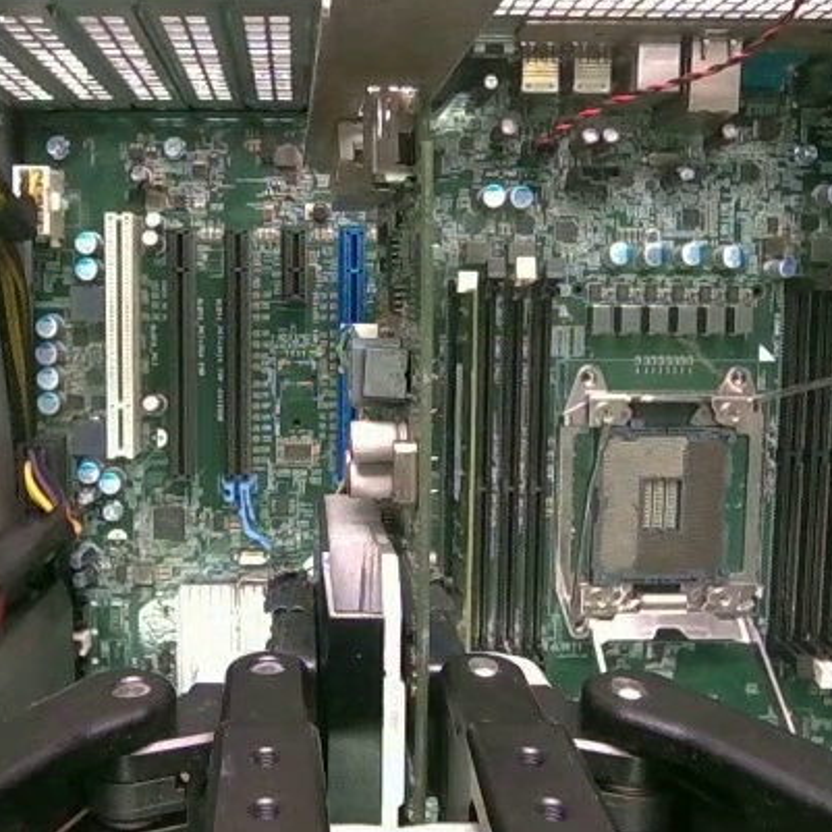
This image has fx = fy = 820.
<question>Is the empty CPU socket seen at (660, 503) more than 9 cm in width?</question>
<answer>Nope.</answer>
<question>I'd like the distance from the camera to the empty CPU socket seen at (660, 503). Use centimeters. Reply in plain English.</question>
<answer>Relative to the camera, the empty CPU socket seen at (660, 503) sits at a depth of 30.2 cm.</answer>
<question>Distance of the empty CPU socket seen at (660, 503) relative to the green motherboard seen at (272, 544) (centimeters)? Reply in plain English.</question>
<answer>The estimated distance from the empty CPU socket seen at (660, 503) to the green motherboard seen at (272, 544) is 14.5 cm.</answer>
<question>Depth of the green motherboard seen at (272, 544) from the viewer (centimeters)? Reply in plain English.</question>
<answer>The z-distance from the camera to the green motherboard seen at (272, 544) is 30.1 cm.</answer>
